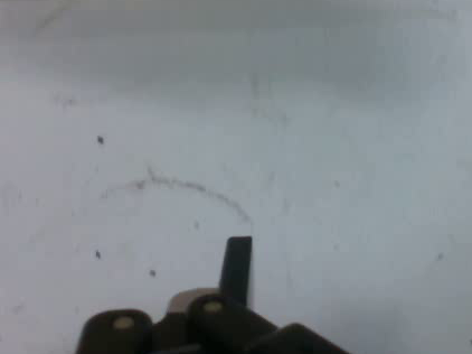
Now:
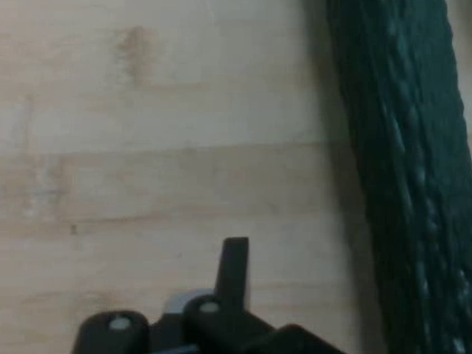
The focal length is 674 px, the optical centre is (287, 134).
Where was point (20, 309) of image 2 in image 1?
out of view
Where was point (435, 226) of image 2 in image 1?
out of view
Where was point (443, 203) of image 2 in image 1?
out of view
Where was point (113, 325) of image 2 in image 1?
on the gripper
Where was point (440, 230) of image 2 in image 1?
out of view
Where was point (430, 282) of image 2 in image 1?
out of view
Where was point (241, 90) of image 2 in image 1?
out of view
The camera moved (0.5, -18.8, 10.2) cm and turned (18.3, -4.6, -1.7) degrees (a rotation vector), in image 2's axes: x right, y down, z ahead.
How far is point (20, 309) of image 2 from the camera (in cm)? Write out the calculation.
Match in image 1: out of view, so can't triangulate
Depth by eye ≈ 22.5 cm
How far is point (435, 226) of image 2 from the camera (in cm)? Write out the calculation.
Match in image 1: out of view, so can't triangulate
Depth by eye ≈ 19.1 cm
